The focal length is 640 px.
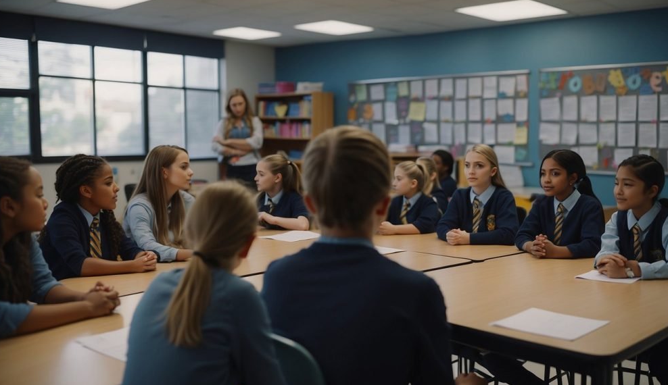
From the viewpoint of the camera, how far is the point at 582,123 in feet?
21.1

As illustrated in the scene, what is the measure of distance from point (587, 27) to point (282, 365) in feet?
19.7

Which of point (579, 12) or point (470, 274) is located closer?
point (470, 274)

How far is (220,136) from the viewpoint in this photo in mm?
7267

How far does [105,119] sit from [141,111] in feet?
1.61

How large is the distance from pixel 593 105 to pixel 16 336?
5.90 metres

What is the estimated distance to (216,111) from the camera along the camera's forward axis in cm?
865

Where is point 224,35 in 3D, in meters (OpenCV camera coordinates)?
(-1.37, -1.97, 8.03)

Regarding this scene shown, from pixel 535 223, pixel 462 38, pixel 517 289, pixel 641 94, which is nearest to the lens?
pixel 517 289

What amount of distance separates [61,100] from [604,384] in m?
6.88

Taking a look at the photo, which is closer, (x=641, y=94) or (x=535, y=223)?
(x=535, y=223)

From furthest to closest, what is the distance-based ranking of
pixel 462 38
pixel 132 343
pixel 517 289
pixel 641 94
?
pixel 462 38 > pixel 641 94 > pixel 517 289 > pixel 132 343

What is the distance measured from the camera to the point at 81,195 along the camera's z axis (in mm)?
2526

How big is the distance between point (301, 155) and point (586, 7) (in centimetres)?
401

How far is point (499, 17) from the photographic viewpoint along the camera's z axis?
6.48 m

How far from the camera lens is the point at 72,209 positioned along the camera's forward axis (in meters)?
2.50

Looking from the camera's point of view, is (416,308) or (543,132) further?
(543,132)

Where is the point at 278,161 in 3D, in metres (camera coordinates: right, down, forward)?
(-0.34, -0.19, 3.99)

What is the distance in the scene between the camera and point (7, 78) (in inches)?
262

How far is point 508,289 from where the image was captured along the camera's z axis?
86.8 inches

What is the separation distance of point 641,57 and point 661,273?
434 cm

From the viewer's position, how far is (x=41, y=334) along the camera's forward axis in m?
1.72

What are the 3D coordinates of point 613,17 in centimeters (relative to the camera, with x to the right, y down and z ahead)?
(269, -169, 617)
